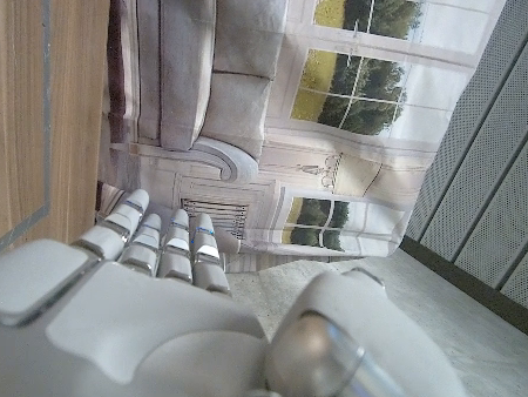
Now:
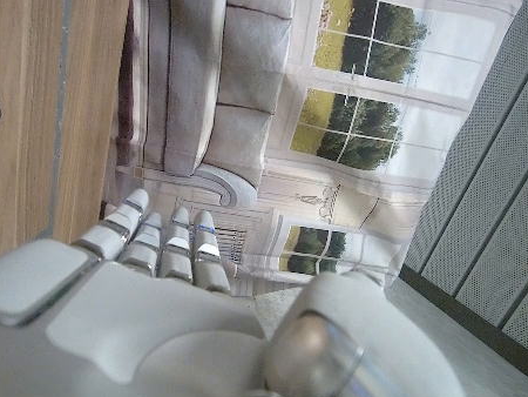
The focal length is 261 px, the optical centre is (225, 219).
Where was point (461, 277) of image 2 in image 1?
[461, 240]
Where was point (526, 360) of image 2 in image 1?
[523, 318]
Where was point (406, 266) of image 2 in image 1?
[407, 234]
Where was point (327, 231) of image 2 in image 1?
[330, 202]
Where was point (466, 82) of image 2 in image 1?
[473, 36]
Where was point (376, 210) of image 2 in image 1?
[379, 177]
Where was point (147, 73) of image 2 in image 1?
[137, 40]
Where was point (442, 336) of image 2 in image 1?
[443, 300]
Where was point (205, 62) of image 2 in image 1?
[199, 25]
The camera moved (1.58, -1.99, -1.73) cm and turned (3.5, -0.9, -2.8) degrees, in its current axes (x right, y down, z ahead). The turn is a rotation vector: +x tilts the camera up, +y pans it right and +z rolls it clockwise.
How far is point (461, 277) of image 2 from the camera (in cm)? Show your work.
Same point in image 1: (461, 240)
Lens distortion: small
With the camera's turn undone = (461, 240) rotated by (-3.5, 0.9, 2.8) degrees = (469, 268)
Shift in y = 268 − 277 = -9 px, too small to triangulate
Depth by eye ≈ 125.1 cm
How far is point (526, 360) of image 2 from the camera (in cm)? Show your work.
Same point in image 1: (523, 318)
Lens distortion: small, but non-square pixels can throw off triangulation
Depth by eye ≈ 100.5 cm
